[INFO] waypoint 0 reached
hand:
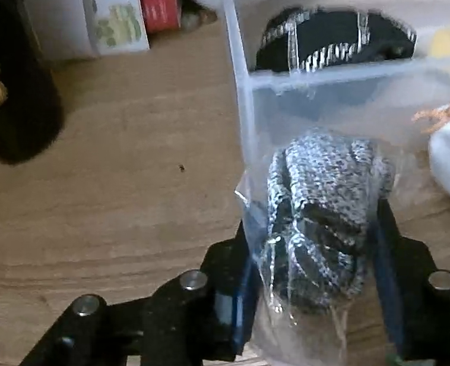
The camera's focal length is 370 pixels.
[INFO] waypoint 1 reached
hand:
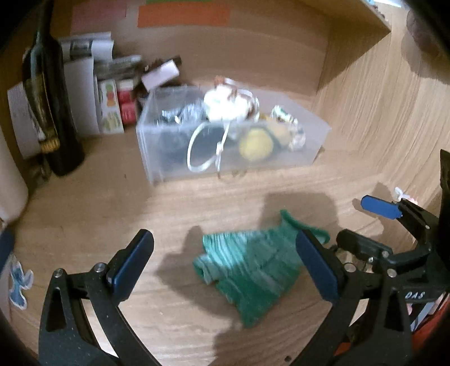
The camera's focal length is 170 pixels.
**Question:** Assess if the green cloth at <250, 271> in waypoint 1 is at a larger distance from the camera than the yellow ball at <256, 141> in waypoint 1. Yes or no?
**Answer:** No.

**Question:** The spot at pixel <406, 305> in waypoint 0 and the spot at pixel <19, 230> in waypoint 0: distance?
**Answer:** Close to 211 mm.

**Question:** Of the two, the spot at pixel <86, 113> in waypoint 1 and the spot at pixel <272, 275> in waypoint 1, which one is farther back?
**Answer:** Farther: the spot at pixel <86, 113> in waypoint 1

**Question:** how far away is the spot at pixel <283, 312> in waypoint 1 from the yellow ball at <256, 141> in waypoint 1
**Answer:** Roughly 179 mm.

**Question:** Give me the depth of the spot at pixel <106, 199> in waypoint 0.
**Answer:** Approximately 209 mm.

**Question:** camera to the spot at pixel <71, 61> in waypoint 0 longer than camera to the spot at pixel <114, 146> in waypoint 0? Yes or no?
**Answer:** Yes.

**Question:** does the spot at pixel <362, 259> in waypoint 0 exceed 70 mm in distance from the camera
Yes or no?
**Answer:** Yes.

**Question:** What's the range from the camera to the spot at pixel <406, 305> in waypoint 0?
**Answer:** Roughly 71 mm.

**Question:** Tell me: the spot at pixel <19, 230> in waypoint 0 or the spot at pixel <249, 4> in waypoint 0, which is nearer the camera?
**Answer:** The spot at pixel <19, 230> in waypoint 0 is closest.

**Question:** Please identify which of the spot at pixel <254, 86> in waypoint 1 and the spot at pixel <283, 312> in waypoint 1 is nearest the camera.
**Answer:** Pretty sure it's the spot at pixel <283, 312> in waypoint 1.

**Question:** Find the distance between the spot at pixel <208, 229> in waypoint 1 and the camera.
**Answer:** Estimated at 163 mm.

